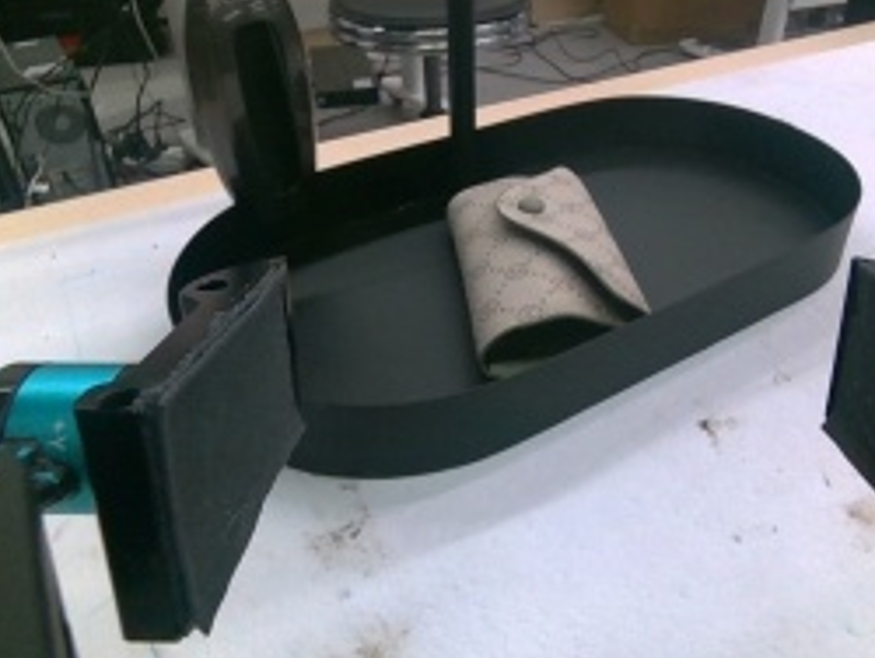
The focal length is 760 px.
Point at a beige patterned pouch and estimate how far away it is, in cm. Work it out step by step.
Pixel: (544, 274)
Endpoints: (466, 292), (606, 227)
Size in the image = sqrt((606 - 466)^2 + (292 - 227)^2) = 154 px
Actual size: about 5.8 cm
Distance from the camera = focal length * actual size / size in the image = 760 * 5.8 / 154 = 28.6 cm
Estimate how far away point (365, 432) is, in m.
0.22
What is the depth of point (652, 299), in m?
0.30
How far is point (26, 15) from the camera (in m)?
2.18
